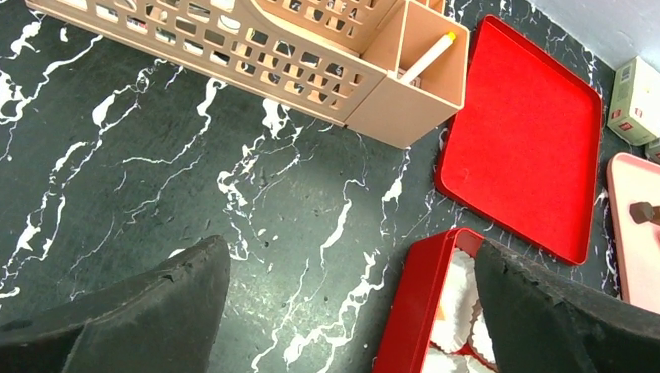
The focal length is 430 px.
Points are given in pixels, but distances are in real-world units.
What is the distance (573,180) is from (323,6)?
345 millimetres

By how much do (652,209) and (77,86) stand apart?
0.616m

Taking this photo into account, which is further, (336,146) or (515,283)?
(336,146)

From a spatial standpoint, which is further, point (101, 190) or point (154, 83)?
point (154, 83)

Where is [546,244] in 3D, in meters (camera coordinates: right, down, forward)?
(0.228, 0.061, 0.438)

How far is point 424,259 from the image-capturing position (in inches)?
13.74

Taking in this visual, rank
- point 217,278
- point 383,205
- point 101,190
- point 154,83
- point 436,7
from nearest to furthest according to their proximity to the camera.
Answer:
1. point 217,278
2. point 101,190
3. point 154,83
4. point 383,205
5. point 436,7

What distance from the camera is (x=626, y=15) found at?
0.535 meters

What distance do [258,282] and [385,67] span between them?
0.634 feet

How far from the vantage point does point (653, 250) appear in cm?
50.5

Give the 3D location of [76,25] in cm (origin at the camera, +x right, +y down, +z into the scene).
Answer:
(-18.9, -12.1, 33.7)

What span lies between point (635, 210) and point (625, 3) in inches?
10.36

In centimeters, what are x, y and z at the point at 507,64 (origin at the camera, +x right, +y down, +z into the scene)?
(21.3, -14.6, 50.7)

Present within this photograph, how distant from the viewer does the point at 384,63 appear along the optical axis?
350 millimetres

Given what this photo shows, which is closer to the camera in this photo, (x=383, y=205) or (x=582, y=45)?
(x=383, y=205)

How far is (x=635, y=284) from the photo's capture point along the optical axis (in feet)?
1.558

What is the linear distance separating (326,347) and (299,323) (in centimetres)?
2.8

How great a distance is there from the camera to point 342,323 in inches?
13.41

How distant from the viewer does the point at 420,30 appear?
37.6 centimetres

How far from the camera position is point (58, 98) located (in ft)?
1.041

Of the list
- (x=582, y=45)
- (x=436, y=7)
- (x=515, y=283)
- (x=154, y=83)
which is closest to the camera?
(x=515, y=283)

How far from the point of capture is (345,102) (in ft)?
1.193

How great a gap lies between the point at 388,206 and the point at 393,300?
0.083 meters
